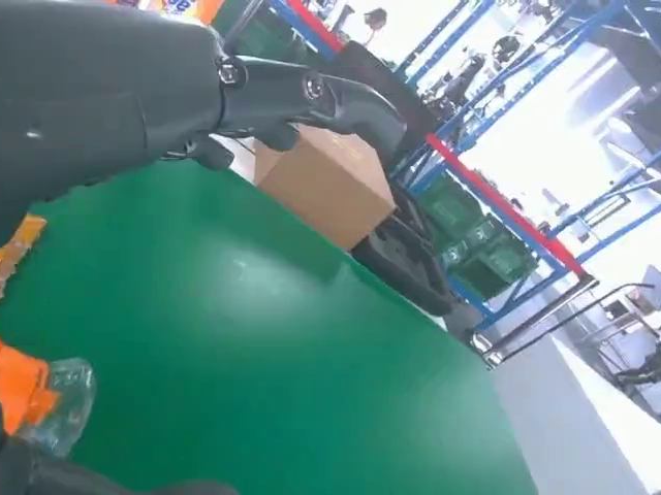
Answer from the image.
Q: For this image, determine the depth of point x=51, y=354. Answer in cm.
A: 27.9
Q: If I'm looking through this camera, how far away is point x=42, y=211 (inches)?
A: 14.2
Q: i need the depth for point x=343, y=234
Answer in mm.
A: 730
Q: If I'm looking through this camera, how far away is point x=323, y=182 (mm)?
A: 673
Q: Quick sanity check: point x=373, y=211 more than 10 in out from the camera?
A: Yes
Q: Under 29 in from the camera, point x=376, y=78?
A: No
